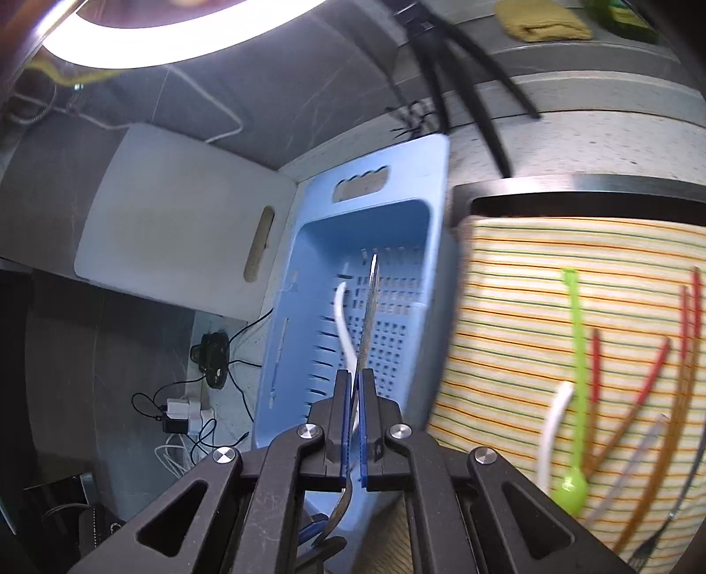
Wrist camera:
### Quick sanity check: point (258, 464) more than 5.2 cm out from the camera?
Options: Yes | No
Yes

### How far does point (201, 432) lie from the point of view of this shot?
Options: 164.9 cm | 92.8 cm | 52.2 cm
52.2 cm

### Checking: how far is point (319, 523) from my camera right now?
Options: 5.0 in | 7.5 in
5.0 in

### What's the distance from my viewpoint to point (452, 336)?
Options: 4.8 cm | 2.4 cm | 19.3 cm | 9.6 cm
19.3 cm

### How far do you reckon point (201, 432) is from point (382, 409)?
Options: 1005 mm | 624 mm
624 mm

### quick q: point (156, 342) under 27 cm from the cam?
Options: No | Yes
No

